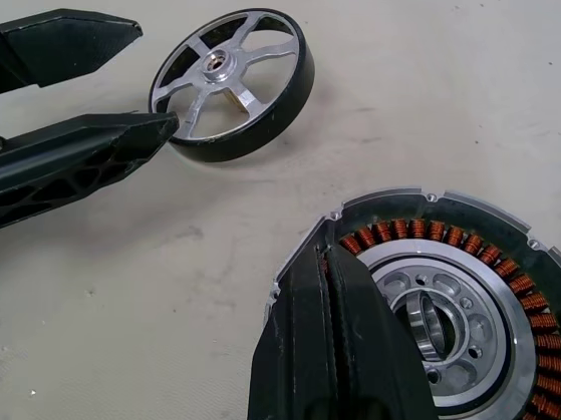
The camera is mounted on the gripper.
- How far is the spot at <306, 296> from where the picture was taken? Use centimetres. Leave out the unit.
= 7.5
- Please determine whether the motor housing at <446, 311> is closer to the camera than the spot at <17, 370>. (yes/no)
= Yes
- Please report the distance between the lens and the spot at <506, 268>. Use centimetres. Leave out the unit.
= 11.7
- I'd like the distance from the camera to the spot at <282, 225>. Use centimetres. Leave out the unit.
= 15.7
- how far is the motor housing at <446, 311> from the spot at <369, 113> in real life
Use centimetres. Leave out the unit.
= 10.6
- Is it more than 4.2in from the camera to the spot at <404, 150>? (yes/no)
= Yes
